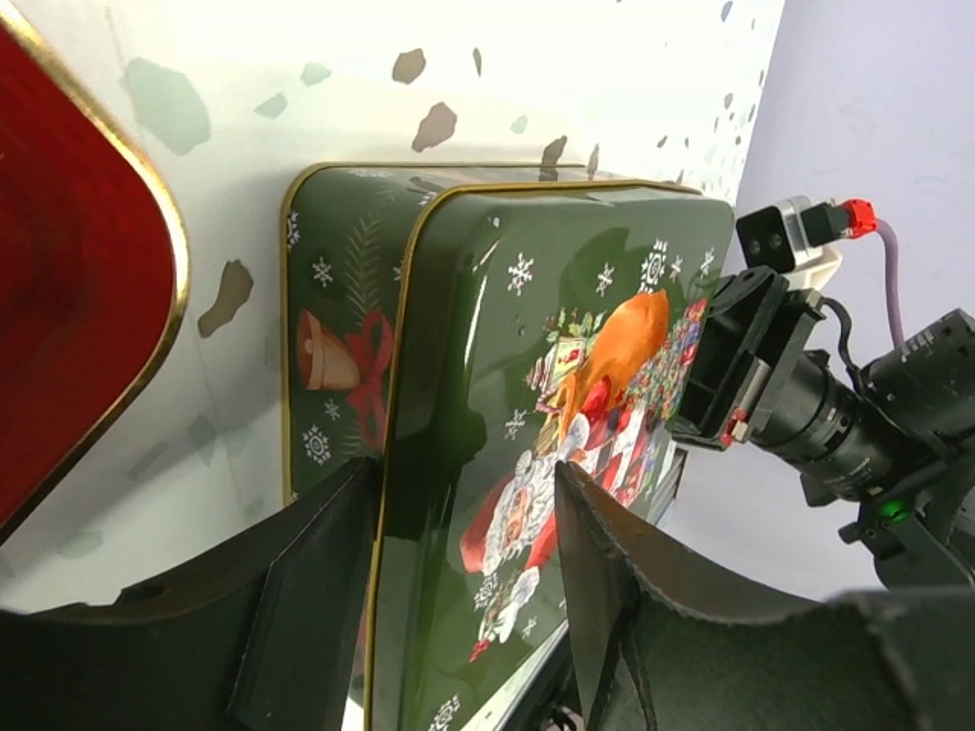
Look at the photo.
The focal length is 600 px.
Is the red tray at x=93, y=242 sitting left or right of the fingertips? Tell me briefly. -> My answer: left.
How far in the gripper's pointing direction does the red tray lie beyond the fingertips? Tell me briefly. -> 0.8cm.
